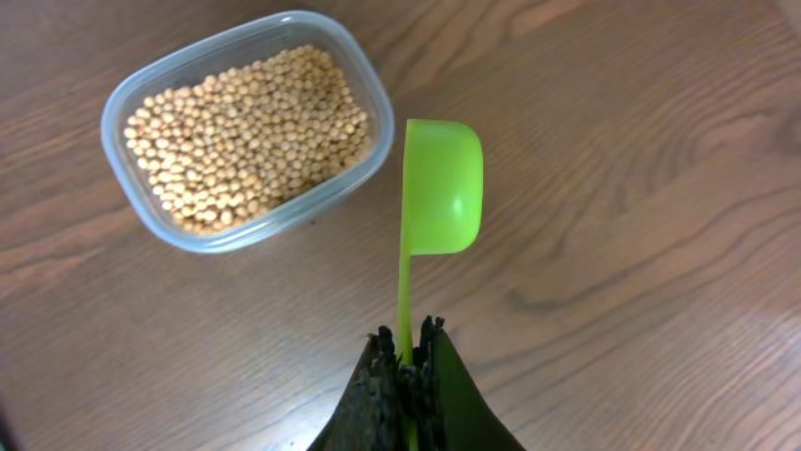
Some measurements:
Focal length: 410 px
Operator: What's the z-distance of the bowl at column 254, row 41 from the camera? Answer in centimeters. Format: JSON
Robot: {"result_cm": 25.4}
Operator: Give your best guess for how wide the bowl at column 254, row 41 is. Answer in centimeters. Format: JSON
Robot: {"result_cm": 15.9}
